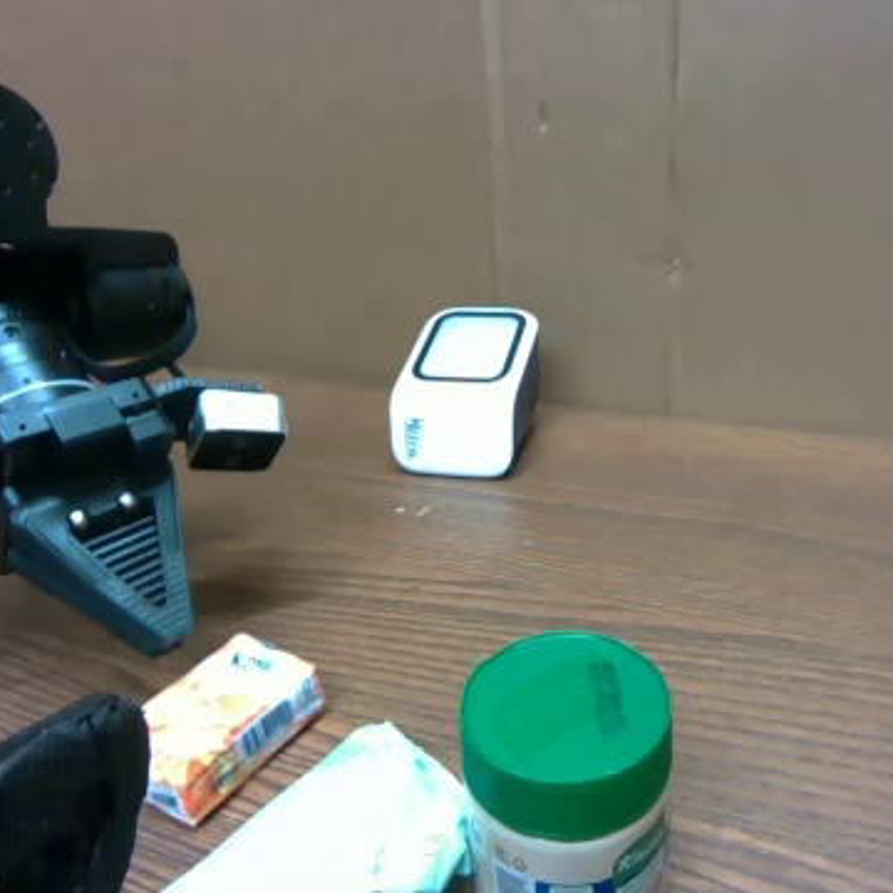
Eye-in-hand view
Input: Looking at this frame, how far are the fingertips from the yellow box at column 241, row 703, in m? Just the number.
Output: 0.278
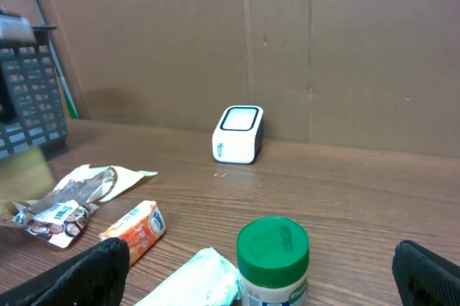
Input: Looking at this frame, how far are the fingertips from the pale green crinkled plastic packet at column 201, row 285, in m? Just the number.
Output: 0.205
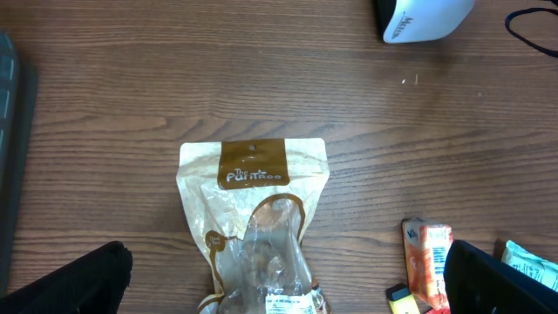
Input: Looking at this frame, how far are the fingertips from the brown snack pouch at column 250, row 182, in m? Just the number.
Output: 0.181
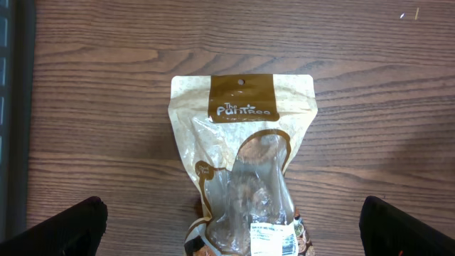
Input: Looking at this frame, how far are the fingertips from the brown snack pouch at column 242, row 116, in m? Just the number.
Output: 0.140
